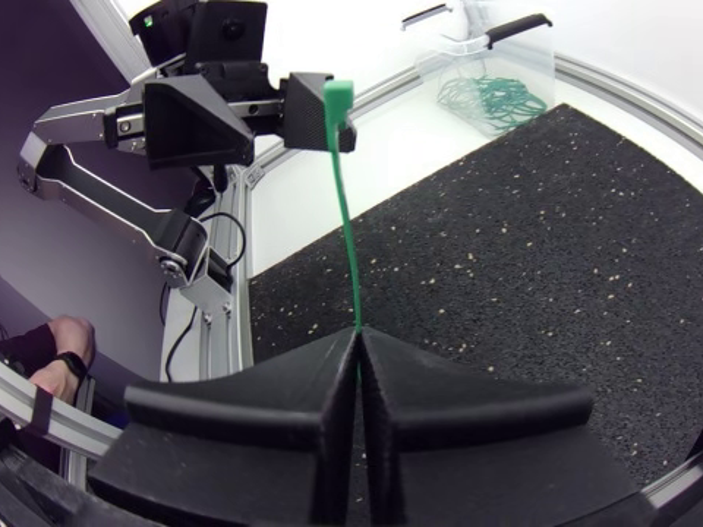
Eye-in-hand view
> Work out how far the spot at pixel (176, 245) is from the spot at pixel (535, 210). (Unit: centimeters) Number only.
43.1
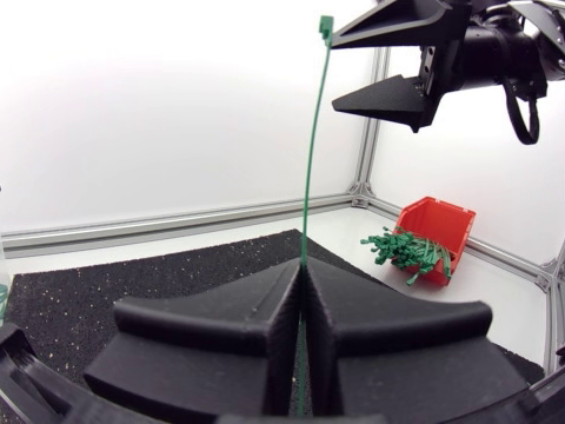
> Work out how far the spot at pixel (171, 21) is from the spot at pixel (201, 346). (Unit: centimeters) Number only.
56.5
